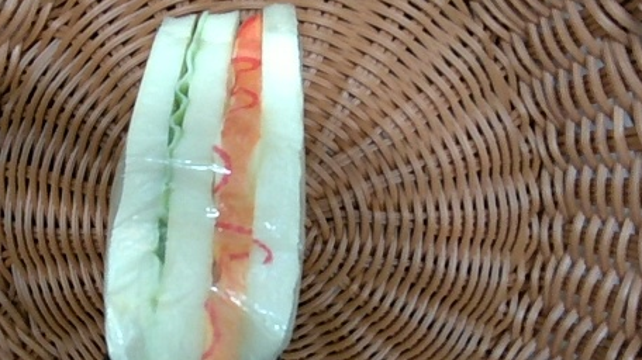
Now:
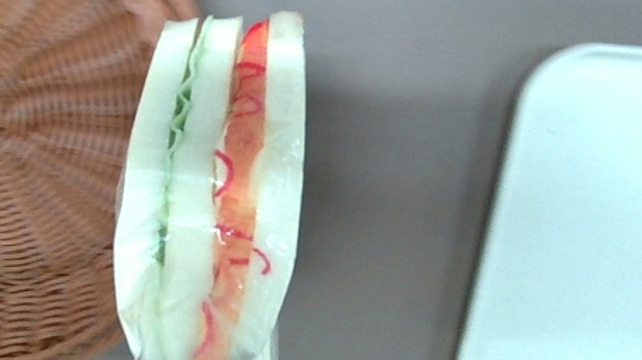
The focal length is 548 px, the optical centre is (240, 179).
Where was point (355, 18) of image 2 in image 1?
out of view
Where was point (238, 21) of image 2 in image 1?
moved
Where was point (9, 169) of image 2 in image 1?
hidden
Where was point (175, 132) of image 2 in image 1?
moved
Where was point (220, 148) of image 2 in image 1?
moved
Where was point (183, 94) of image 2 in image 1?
moved
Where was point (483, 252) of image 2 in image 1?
out of view
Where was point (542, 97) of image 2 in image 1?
out of view
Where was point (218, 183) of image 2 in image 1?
moved
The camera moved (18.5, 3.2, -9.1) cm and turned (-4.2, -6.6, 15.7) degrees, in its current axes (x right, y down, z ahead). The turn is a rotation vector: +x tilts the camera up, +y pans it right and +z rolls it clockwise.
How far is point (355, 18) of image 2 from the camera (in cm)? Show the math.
Same point in image 1: out of view, so can't triangulate
Depth: about 28.7 cm
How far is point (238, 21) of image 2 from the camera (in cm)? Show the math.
Same point in image 1: it moved, so can't triangulate
Depth: about 18.3 cm
